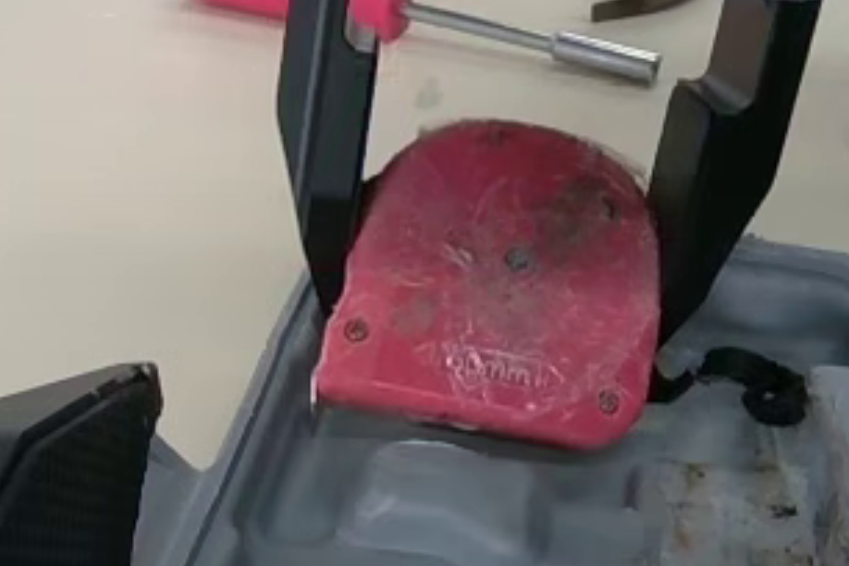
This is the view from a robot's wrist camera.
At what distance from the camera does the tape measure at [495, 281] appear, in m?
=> 0.191
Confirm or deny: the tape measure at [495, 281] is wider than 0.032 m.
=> Yes.
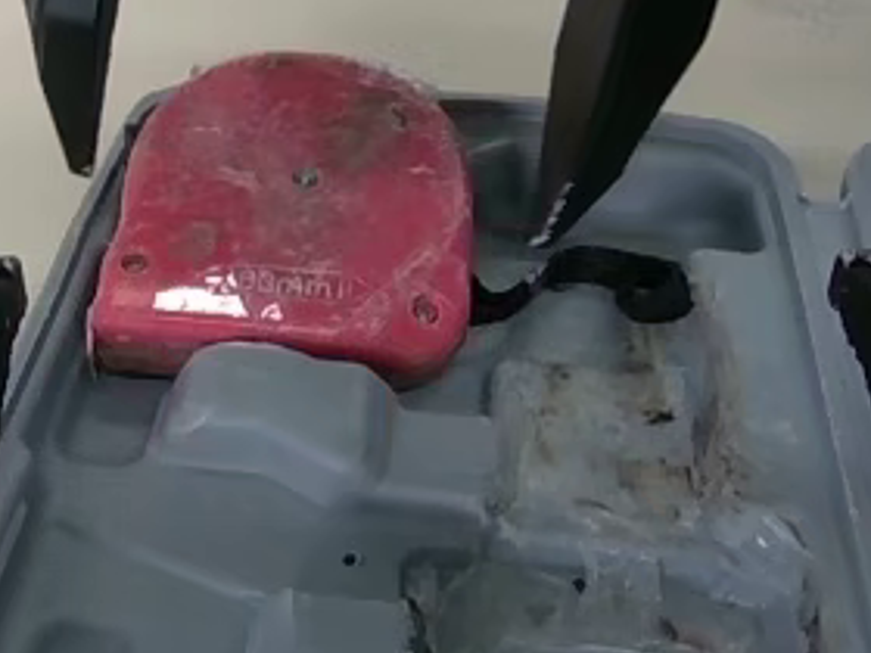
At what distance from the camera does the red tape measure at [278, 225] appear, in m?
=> 0.197
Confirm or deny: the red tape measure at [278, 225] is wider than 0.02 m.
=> Yes.
